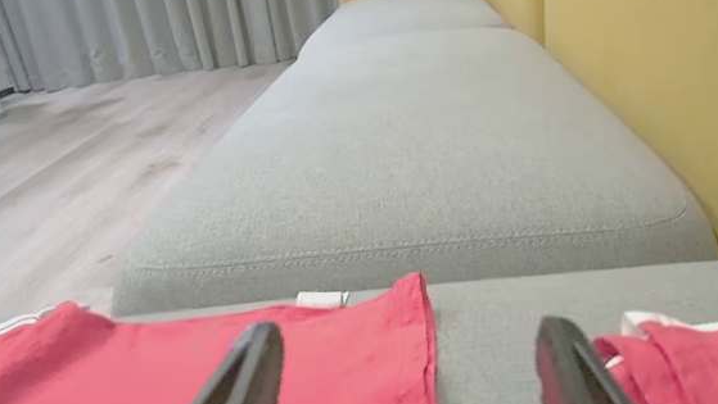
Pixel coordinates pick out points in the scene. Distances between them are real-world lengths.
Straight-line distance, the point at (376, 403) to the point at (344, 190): 35 centimeters.
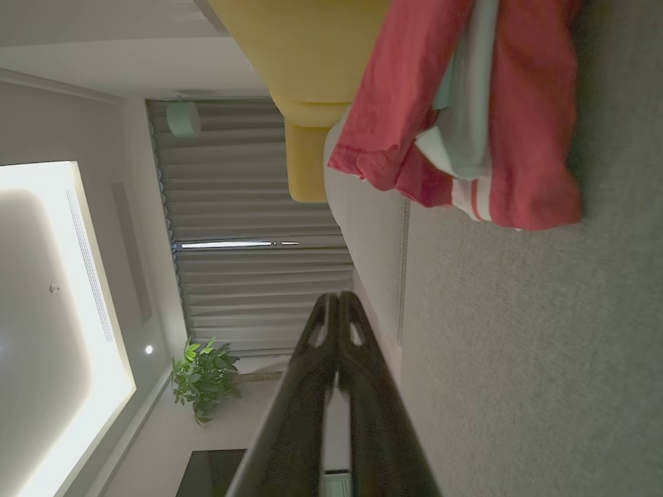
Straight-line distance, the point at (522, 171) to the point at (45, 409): 310 centimeters.
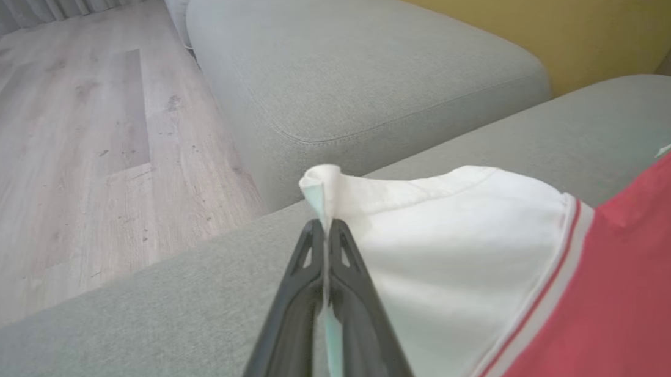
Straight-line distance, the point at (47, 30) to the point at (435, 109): 313 centimeters.
